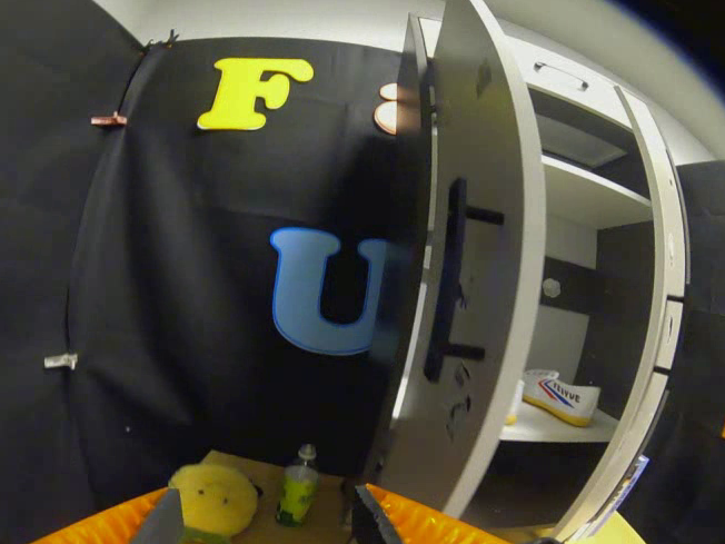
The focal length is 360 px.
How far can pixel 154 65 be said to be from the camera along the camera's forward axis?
677 mm

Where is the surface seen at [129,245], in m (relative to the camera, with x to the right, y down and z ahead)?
(-0.504, -0.085, 0.662)

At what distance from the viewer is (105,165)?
63.7cm

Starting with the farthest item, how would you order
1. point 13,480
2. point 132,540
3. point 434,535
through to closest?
1. point 13,480
2. point 434,535
3. point 132,540

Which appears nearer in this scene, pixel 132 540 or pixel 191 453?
pixel 132 540

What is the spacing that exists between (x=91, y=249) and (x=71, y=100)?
42.2 cm

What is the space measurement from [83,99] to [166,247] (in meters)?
0.48

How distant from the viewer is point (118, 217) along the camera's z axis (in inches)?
25.64

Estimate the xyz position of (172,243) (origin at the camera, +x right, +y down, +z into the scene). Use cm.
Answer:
(-38.5, -7.9, 65.8)

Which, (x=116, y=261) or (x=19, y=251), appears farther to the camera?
(x=116, y=261)

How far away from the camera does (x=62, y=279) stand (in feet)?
1.92

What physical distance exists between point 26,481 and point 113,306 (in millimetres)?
569

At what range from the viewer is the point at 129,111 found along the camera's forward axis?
66.3cm

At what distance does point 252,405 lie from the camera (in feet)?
2.20

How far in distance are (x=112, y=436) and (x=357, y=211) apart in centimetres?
83.6

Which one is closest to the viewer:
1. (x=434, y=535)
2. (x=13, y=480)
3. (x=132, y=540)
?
(x=132, y=540)

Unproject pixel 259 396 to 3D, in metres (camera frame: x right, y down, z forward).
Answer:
(-0.207, 0.294, 0.672)

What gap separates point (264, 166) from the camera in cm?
69.7

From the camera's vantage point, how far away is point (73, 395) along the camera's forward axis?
0.61 meters

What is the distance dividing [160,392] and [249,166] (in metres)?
0.60

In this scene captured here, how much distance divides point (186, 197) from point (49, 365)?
0.54 metres

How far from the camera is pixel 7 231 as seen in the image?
1.376 feet
